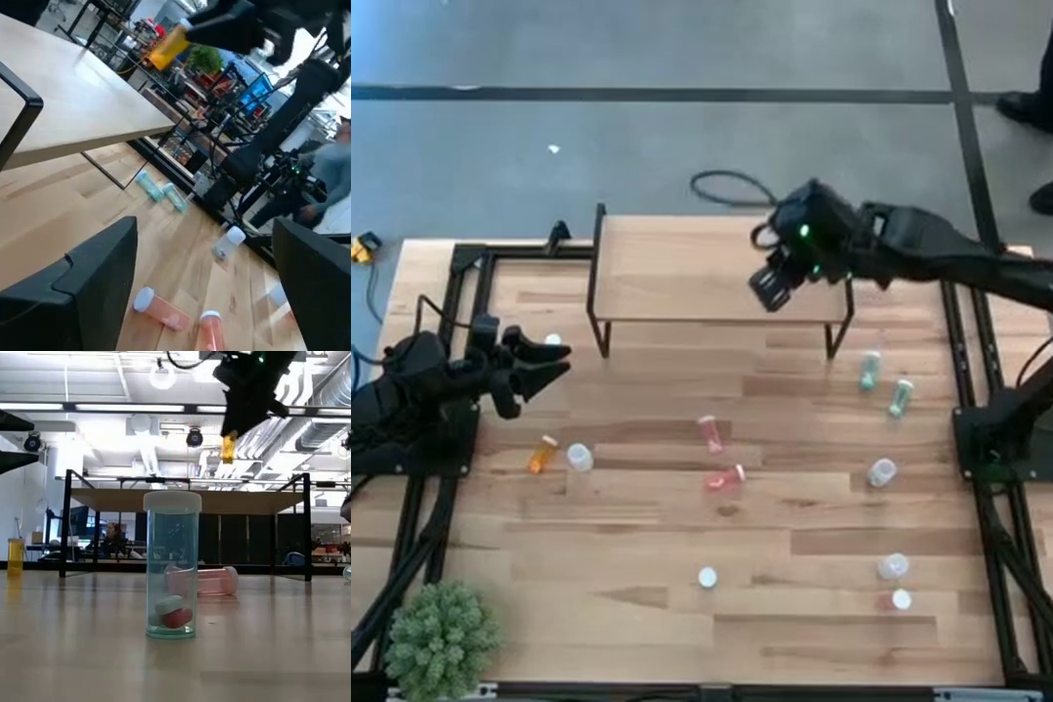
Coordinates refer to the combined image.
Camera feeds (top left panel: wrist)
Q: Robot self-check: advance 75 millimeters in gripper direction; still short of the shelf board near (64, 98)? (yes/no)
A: Yes.
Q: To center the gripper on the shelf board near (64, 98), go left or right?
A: Left.
